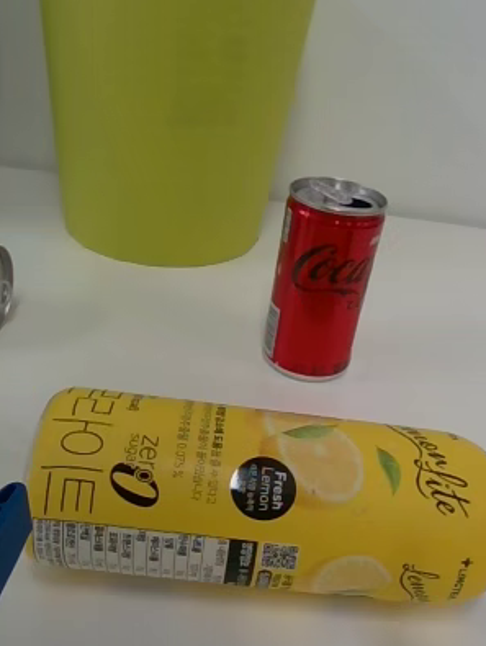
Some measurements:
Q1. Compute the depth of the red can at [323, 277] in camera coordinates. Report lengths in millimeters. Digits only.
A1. 327

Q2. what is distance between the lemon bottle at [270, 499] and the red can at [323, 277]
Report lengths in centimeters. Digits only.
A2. 14.5

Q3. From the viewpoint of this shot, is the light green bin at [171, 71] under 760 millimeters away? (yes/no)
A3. Yes

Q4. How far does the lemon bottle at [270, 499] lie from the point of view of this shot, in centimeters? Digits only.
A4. 21.1

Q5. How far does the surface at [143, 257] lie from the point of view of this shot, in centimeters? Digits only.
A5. 46.1

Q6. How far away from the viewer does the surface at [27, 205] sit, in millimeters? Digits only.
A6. 530

